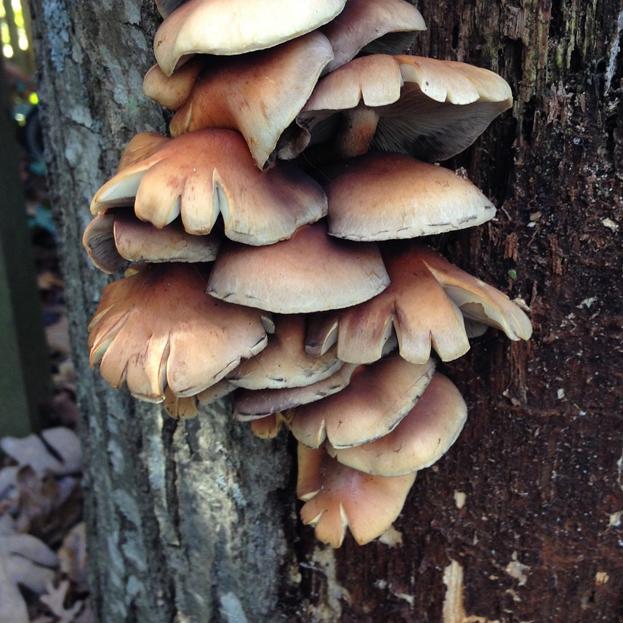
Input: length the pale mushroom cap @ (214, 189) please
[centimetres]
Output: approximately 7.0 cm
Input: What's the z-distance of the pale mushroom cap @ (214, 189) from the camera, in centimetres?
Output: approximately 25.8 cm
